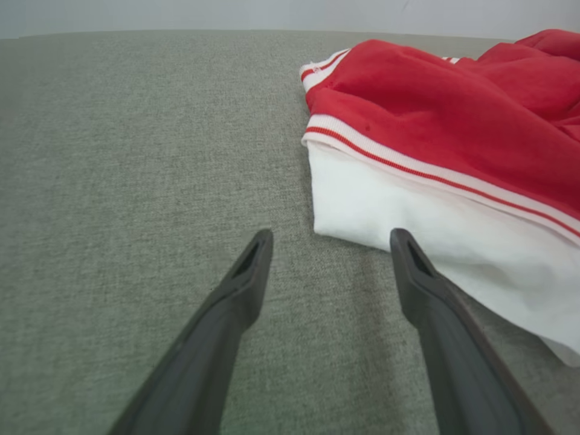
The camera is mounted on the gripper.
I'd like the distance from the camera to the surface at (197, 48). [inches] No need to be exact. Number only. 10
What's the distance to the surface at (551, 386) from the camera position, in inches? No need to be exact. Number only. 4
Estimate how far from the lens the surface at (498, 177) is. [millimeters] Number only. 128
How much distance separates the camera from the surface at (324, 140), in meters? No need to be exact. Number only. 0.13
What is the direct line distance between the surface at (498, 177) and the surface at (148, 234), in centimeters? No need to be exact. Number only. 16
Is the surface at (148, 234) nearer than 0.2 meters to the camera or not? yes
